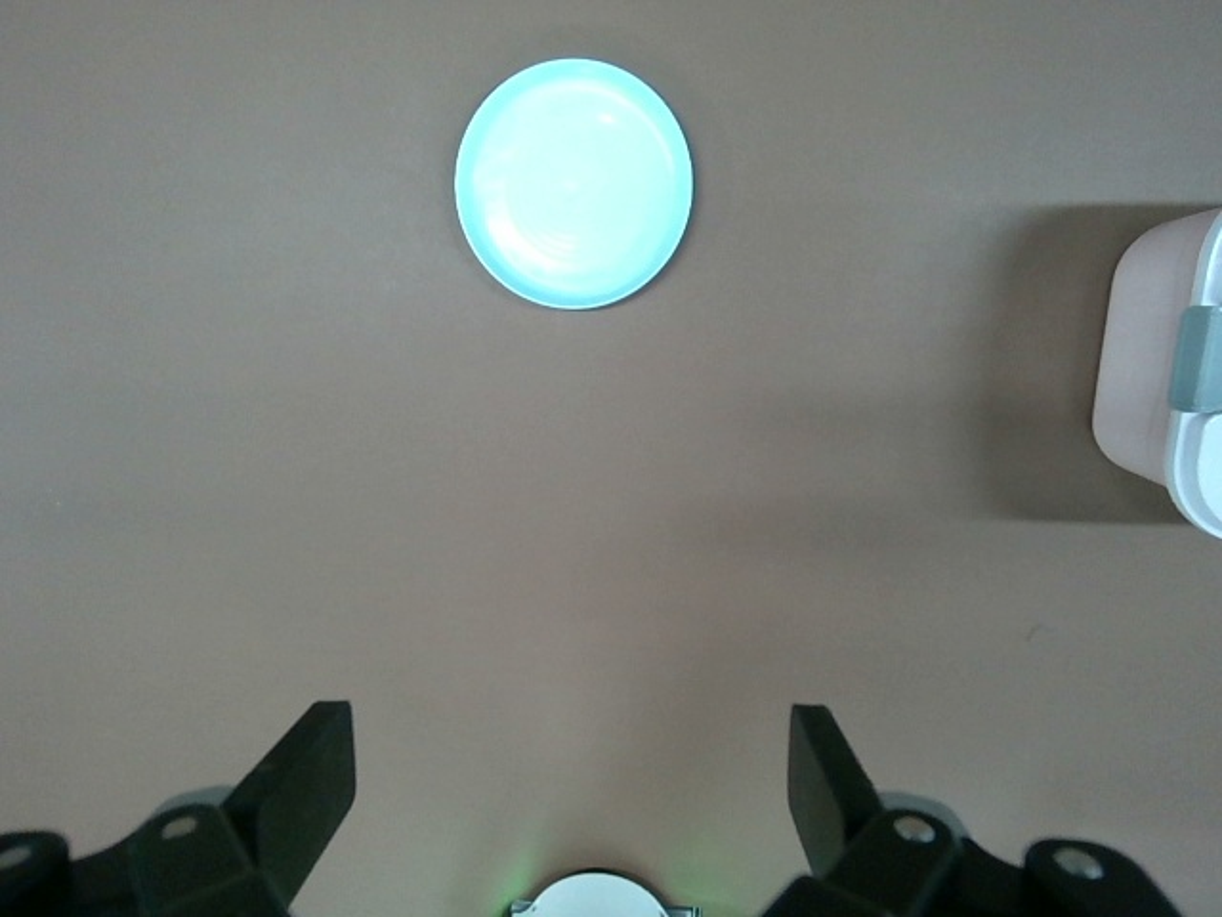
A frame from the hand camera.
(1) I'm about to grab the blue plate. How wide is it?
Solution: 0.19 m
